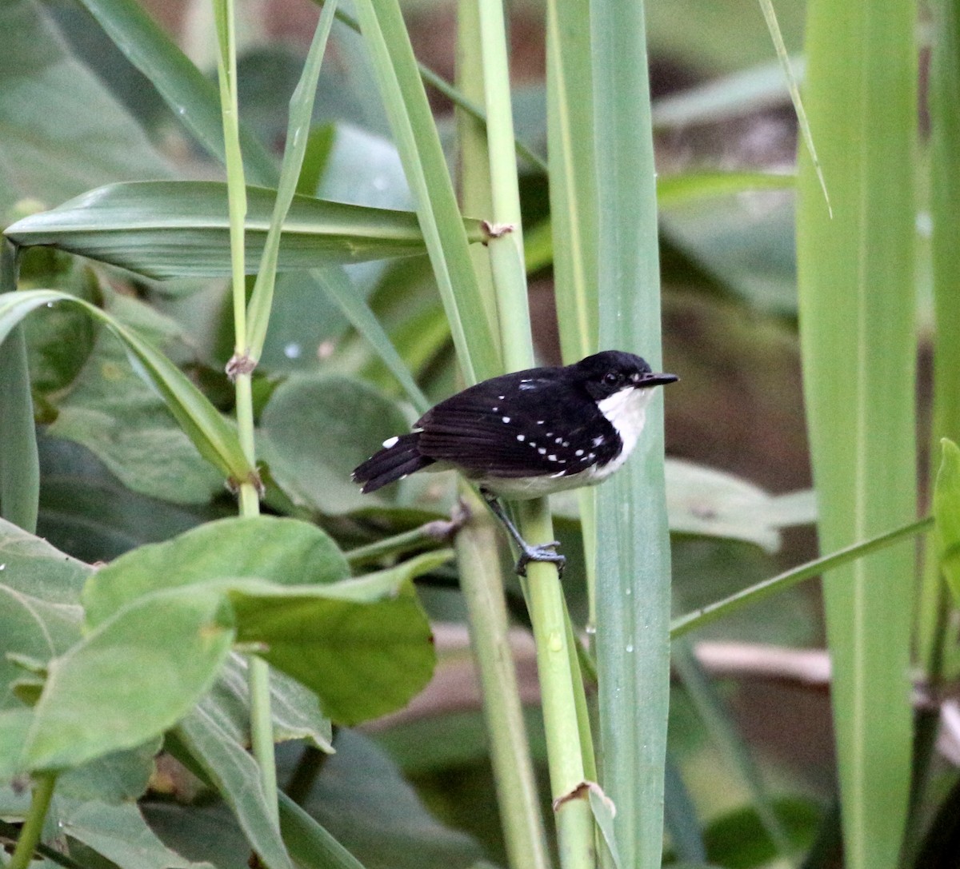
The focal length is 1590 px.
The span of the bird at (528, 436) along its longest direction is 13.7 cm.
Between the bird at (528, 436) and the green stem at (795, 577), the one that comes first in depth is the green stem.
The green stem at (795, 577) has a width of 0.5 cm.
